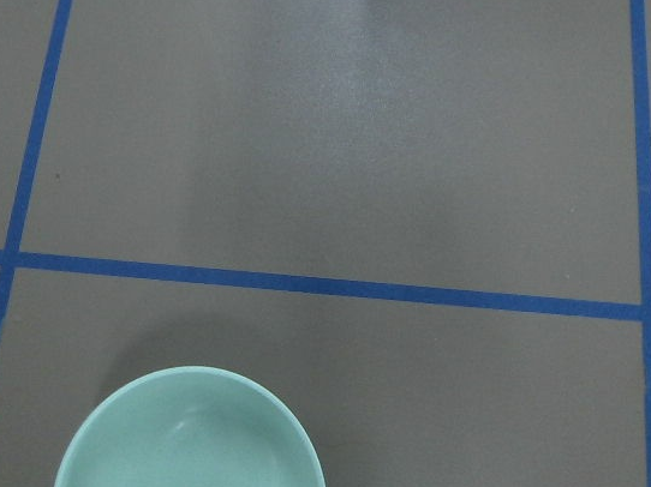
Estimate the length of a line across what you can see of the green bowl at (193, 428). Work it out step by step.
Actual size ≈ 11.3 cm
Opposite edges: (78, 429), (303, 429)
Apparent size = 303 − 78 = 225 px
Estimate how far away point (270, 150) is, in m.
0.365
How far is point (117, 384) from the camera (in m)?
0.336
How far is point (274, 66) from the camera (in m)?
0.377
